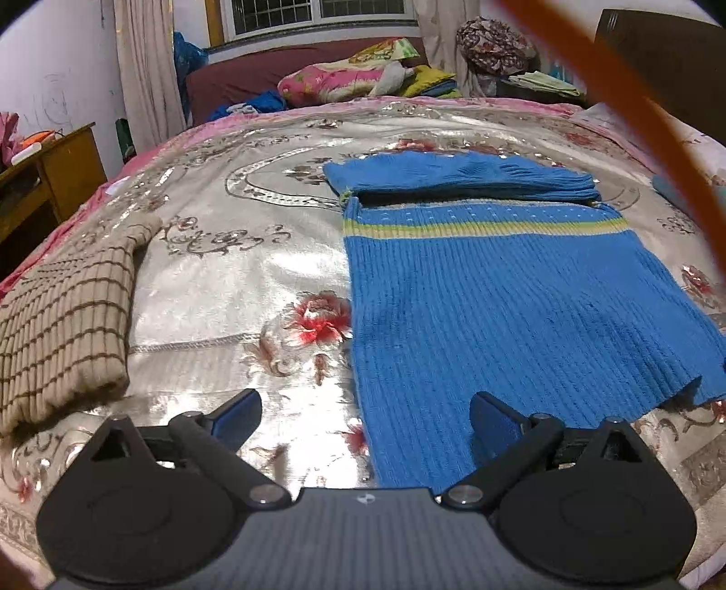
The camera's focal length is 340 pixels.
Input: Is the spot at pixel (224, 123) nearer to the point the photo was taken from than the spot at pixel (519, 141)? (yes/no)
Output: No
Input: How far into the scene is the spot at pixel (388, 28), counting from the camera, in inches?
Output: About 62.8 in
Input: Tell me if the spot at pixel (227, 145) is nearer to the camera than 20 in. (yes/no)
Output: No
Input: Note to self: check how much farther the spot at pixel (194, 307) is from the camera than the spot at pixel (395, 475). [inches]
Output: About 3.9 in
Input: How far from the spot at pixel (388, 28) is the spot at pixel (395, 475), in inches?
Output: About 95.2 in
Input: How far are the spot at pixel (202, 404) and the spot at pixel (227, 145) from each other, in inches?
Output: About 28.9 in
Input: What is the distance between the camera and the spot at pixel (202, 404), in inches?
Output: About 7.4 in
